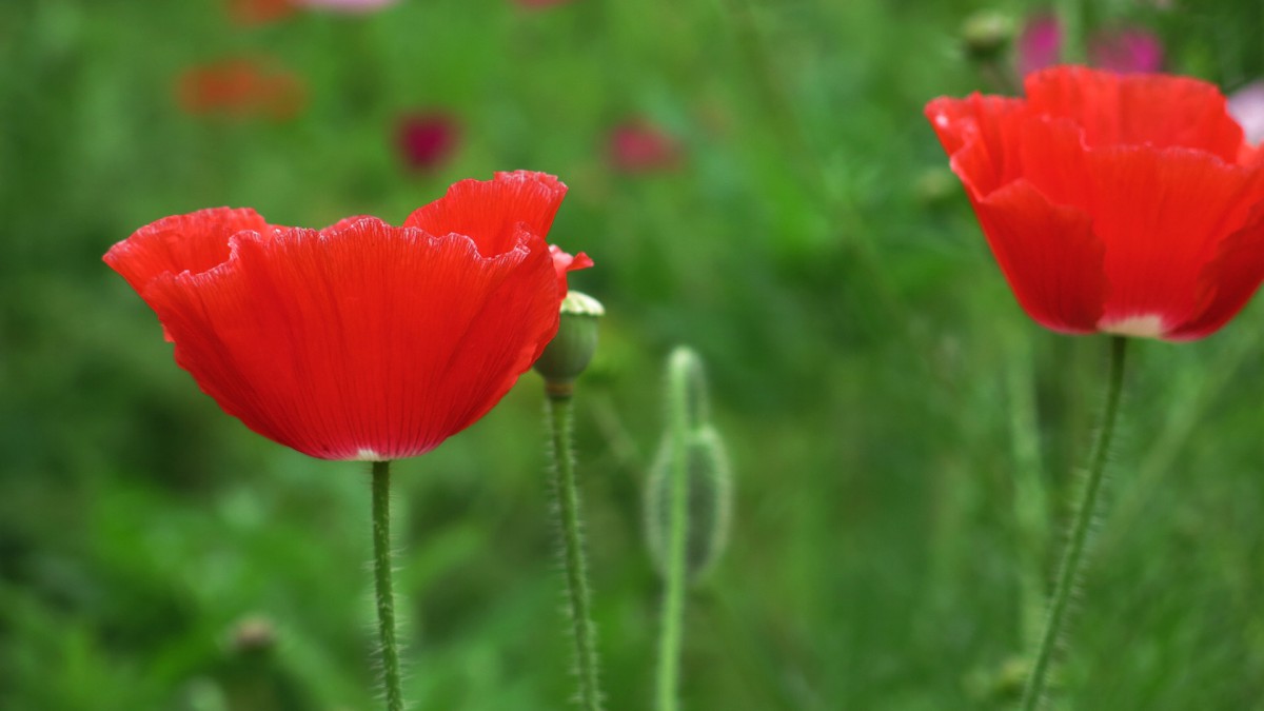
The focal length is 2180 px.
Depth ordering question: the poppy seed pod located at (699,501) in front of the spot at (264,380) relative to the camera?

No.

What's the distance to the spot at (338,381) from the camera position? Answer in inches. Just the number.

8.8

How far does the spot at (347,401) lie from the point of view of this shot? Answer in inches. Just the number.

8.8

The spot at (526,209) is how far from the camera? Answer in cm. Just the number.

22.5

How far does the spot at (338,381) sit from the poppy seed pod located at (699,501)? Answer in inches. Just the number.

2.9

